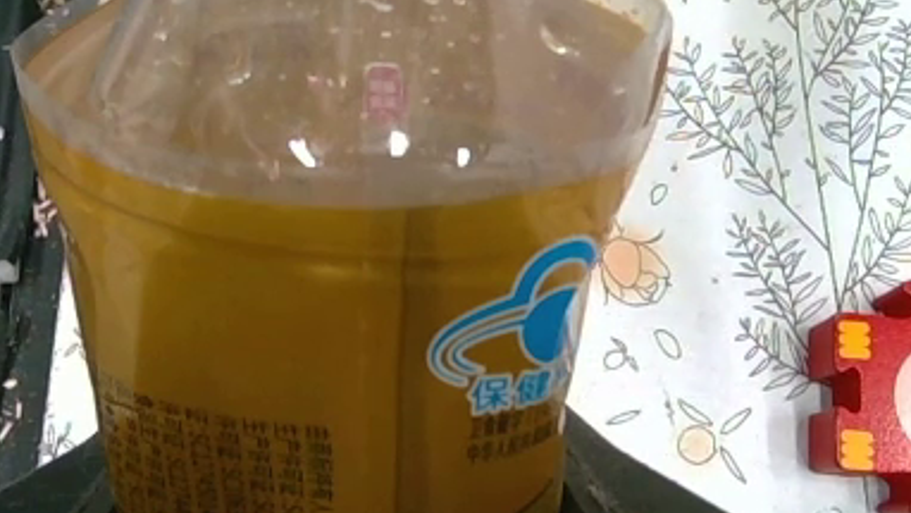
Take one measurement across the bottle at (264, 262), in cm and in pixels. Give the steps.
True size ≈ 4.3 cm
Edge pixels: (70, 262), (592, 262)
Size in pixels = 592 - 70 = 522 px
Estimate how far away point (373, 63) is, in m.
0.067
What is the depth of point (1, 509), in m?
0.090
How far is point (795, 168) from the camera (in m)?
0.243
